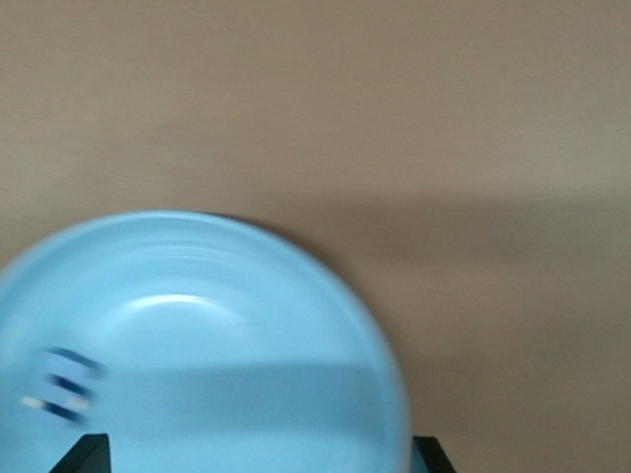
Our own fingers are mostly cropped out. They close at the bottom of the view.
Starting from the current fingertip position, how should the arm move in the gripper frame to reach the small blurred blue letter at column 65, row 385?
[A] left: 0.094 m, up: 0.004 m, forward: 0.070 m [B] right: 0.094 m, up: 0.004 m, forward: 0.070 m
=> A
